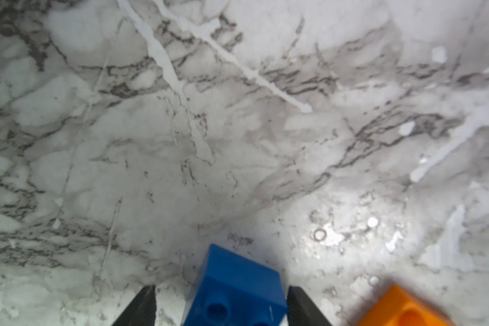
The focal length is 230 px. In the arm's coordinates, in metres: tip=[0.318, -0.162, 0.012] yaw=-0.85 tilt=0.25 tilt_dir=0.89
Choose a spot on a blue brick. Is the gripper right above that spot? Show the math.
Blue brick: pixel (231, 309)
Where the gripper would land: (217, 298)
Offset right in the image ~ 0.006 m
Offset up in the image ~ 0.012 m, after correcting for the viewing angle (in raw pixels, the point is below the landing spot)
Image right, in the arm's axes = (cos(yaw), sin(yaw)) = (cos(-0.85), sin(-0.85)) = (0.660, -0.751)
Image up, in the arm's axes = (-sin(yaw), cos(yaw)) = (0.751, 0.660)
Move = offset right * image right + offset up * image up = 0.006 * (0.660, -0.751) + 0.012 * (0.751, 0.660) = (0.013, 0.003) m
Target = tip + move = (0.318, -0.162) + (0.013, 0.003) = (0.331, -0.159) m
Distance to move = sqrt(0.013**2 + 0.003**2) = 0.013 m
Lined up (within 0.02 m)? 0.013 < 0.02, so yes
